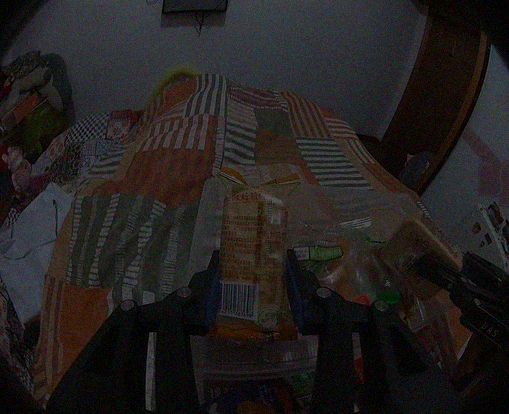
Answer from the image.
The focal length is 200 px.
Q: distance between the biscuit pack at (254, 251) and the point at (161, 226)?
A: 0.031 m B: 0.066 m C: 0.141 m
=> C
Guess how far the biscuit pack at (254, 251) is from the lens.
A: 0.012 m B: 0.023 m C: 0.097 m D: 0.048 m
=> C
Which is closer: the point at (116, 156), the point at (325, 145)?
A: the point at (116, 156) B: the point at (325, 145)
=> A
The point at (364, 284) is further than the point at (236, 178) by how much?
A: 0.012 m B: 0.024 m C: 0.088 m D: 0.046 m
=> B
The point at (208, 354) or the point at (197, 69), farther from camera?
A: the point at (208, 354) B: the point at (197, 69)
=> B
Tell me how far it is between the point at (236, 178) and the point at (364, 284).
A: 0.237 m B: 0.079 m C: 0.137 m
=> C
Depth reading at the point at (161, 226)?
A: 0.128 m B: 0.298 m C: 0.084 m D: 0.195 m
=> D
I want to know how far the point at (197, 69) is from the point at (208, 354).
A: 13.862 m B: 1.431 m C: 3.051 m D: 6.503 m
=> B
